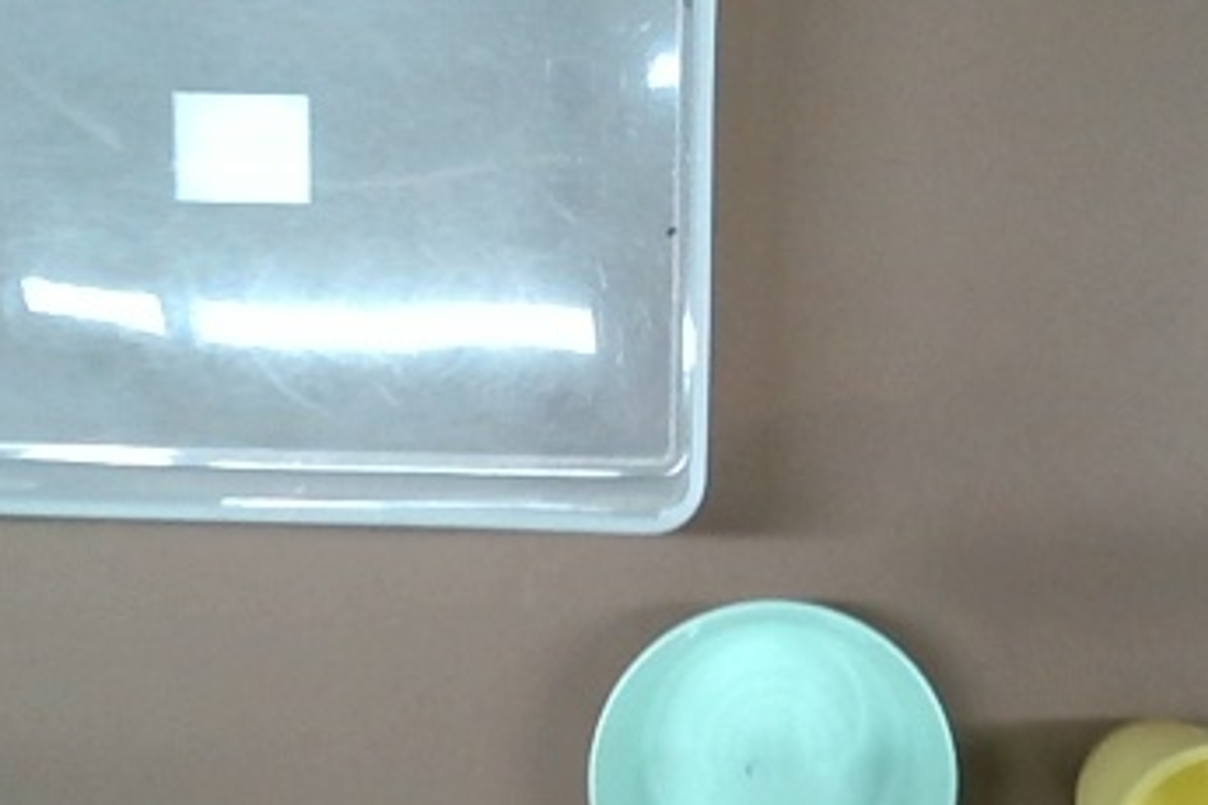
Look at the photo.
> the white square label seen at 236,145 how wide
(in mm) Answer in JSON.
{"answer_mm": 45}
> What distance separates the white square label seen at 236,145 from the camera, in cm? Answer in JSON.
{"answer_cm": 45.7}
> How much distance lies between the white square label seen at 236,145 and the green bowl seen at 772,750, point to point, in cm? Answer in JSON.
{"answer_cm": 27.7}
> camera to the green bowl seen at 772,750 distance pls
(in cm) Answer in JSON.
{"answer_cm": 48.6}
